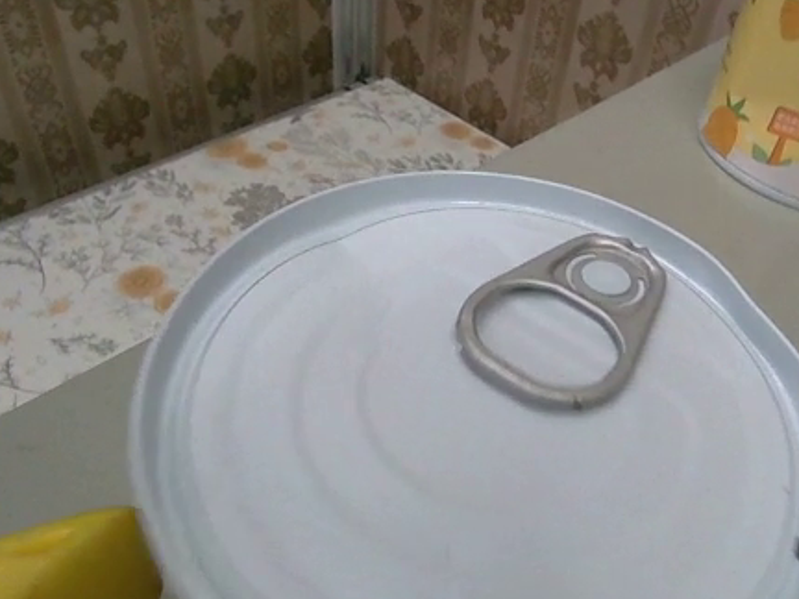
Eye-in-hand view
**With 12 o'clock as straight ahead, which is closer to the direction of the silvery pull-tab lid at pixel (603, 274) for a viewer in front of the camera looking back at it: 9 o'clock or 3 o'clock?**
9 o'clock

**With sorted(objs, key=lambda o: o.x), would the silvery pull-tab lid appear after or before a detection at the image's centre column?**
After

